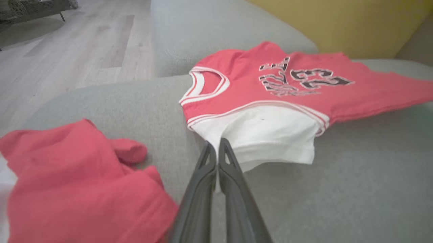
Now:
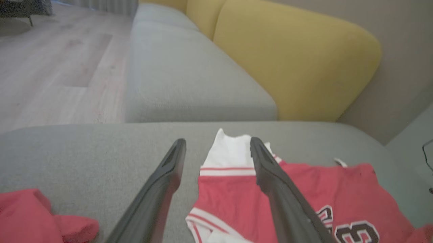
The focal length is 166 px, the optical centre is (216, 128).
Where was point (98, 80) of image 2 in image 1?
[130, 59]
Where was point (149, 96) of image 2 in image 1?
[177, 53]
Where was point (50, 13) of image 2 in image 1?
[76, 6]
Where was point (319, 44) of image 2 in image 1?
out of view
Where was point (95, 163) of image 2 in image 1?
[137, 106]
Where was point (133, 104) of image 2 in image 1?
[163, 65]
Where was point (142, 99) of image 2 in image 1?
[171, 57]
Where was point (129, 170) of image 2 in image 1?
[168, 109]
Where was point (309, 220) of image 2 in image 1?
on the gripper
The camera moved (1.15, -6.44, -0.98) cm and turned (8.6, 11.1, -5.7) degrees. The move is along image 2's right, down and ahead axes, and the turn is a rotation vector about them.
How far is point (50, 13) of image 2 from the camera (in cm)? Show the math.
Match in image 1: (76, 6)
Lens distortion: too large to triangulate
Depth ≈ 178.8 cm
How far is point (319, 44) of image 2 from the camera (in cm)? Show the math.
Match in image 1: out of view, so can't triangulate
Depth ≈ 56.7 cm
